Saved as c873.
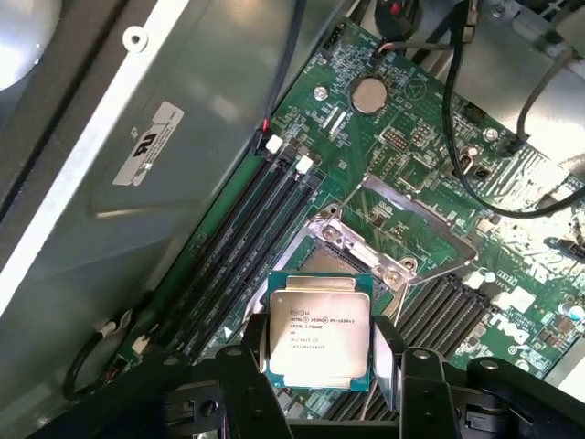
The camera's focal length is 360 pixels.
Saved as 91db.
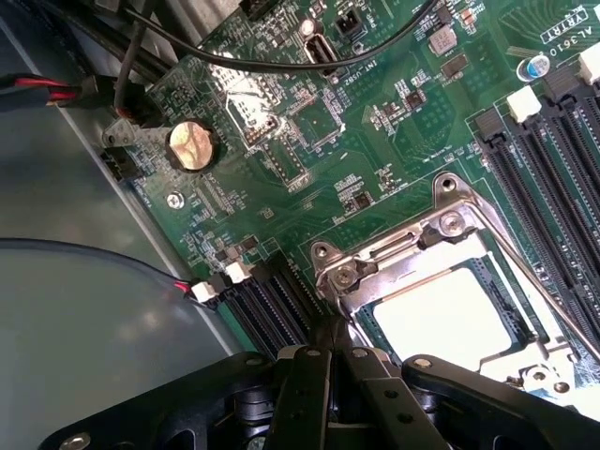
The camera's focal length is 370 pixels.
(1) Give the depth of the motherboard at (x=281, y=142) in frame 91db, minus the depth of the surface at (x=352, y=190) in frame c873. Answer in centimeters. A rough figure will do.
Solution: -7 cm
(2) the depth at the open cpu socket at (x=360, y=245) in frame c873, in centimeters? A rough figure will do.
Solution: 21 cm
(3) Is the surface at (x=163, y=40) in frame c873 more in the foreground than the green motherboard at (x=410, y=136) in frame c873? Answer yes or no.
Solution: yes
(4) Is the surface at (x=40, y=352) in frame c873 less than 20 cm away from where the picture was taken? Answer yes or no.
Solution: yes
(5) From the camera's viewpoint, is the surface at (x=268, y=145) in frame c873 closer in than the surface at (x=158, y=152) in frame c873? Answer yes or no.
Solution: no
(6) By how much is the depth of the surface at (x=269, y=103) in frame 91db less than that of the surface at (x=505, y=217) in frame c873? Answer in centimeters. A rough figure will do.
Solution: 7 cm
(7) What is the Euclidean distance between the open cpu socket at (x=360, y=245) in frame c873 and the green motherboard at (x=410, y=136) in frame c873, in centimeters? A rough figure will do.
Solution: 7 cm
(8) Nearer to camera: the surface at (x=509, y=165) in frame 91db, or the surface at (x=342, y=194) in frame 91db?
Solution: the surface at (x=509, y=165) in frame 91db
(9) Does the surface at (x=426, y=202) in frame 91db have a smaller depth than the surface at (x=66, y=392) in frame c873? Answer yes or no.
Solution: yes
